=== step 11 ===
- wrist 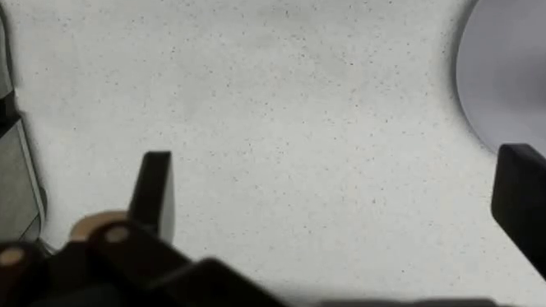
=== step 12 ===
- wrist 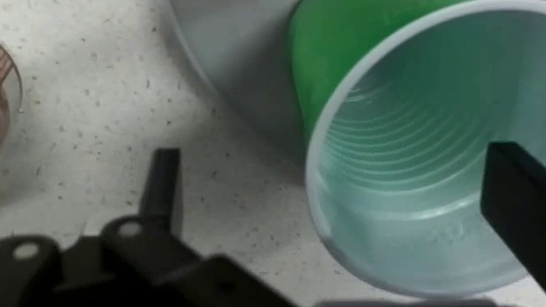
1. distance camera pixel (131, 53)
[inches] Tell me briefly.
Approximately 10.1 in.
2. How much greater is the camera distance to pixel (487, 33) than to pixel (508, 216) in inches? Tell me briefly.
2.2 in.
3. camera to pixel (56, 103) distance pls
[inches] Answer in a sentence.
That's 10.2 in.
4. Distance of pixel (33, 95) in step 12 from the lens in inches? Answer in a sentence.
It's 10.1 in away.
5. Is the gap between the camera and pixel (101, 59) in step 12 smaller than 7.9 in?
no
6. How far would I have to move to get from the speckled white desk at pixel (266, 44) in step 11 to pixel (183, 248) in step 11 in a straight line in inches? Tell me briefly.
roughly 12.0 in
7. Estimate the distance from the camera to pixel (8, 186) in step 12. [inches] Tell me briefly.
Estimated at 10.7 in.
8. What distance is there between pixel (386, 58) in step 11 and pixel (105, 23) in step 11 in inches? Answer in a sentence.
The distance is about 10.4 in.
